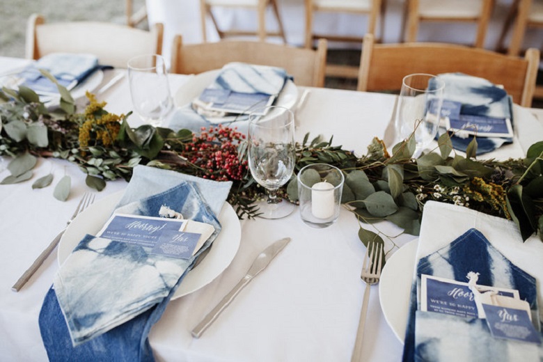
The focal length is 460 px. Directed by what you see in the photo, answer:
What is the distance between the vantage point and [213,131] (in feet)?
3.49

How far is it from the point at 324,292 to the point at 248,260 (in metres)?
0.16

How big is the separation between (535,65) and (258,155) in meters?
0.99

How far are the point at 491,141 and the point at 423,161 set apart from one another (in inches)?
12.2

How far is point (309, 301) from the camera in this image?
2.49 feet

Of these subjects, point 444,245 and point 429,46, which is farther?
point 429,46

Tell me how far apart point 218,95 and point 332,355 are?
83 centimetres

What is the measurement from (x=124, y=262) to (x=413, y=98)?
2.24 ft

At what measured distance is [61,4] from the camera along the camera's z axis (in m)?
4.61

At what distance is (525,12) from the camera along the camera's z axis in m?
2.53

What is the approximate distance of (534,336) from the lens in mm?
614

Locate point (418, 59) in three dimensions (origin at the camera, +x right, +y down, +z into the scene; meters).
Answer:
(0.48, -0.40, 1.51)

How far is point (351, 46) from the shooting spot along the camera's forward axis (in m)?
3.30

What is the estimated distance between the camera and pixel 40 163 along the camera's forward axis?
1138 millimetres

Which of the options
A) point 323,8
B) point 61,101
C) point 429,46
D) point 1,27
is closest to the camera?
point 61,101

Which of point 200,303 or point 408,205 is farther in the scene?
point 408,205

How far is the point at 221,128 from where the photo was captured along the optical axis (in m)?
1.03

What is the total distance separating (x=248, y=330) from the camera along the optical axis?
0.71 m

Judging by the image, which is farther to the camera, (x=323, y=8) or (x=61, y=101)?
(x=323, y=8)

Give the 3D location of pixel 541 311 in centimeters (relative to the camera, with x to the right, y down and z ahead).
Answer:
(39, 19, 67)

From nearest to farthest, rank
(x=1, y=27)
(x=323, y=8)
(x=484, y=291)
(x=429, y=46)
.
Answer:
(x=484, y=291), (x=429, y=46), (x=323, y=8), (x=1, y=27)

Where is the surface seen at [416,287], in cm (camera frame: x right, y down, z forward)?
(22, 16, 71)

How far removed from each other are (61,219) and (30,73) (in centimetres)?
71
